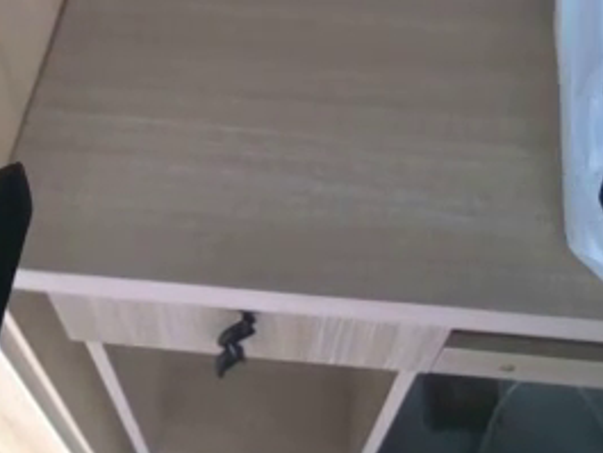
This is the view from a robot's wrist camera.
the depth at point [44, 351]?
around 61.1 cm

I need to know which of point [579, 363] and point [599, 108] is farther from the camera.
point [579, 363]

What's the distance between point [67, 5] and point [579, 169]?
around 39.5 cm

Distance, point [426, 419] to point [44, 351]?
around 67.4 cm

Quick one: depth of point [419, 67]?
around 57.9 cm

